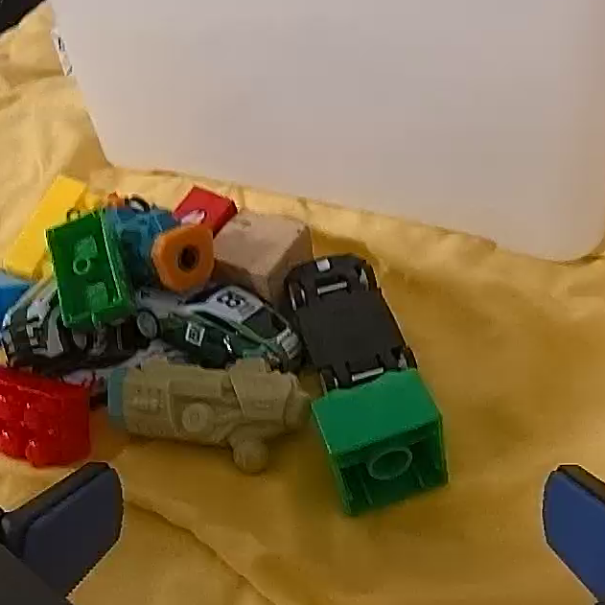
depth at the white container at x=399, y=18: 21 centimeters
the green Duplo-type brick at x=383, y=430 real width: 3 centimeters
